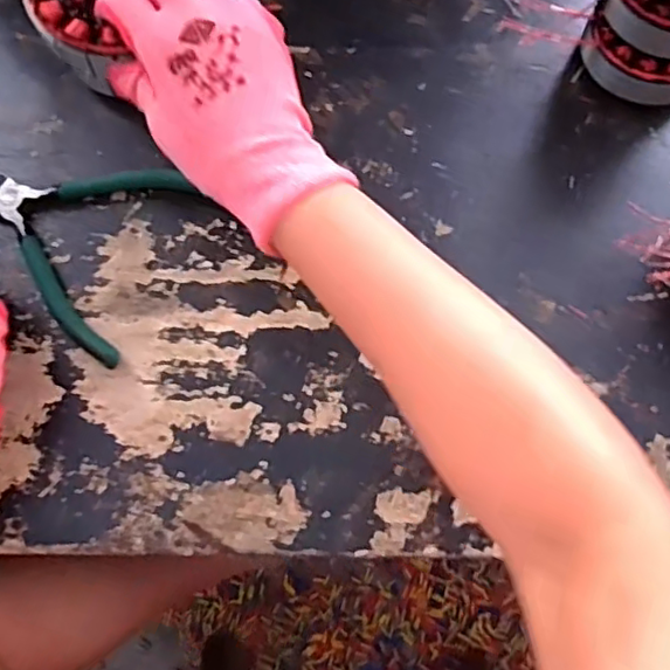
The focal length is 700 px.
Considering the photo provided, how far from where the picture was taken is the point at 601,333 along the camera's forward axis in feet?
1.367

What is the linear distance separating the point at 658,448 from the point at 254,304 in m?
0.250

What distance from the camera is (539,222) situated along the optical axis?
439 millimetres

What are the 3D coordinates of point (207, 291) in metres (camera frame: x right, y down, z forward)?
(-0.078, -0.028, 0.429)

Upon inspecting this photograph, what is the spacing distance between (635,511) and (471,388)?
0.074 metres

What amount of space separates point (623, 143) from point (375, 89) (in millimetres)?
171

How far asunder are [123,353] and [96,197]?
0.108m

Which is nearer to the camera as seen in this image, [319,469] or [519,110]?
[319,469]

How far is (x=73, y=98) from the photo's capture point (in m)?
0.471

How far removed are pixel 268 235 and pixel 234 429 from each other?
0.447ft

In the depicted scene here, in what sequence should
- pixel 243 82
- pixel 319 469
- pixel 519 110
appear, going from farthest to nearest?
pixel 519 110 → pixel 319 469 → pixel 243 82

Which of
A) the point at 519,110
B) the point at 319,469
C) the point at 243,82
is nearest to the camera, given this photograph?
the point at 243,82

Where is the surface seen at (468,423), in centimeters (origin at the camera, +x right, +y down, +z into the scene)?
(5.5, 3.6, 28.9)

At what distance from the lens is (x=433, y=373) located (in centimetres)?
29.7

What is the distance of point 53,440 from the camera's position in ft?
1.328

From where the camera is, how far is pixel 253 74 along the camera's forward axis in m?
0.322

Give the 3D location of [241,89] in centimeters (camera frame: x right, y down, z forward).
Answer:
(-4.4, -11.5, 31.8)

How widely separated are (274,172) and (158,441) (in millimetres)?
178

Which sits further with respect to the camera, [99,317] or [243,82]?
[99,317]

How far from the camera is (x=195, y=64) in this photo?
0.313 m

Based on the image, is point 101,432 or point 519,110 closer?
point 101,432

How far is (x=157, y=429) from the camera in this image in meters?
0.405

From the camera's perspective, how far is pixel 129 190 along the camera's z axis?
0.448 m
